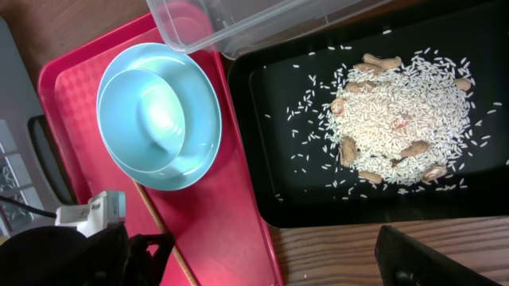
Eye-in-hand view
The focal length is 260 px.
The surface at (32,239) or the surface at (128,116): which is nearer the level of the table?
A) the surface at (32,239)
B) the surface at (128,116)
B
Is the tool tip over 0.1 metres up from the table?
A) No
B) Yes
B
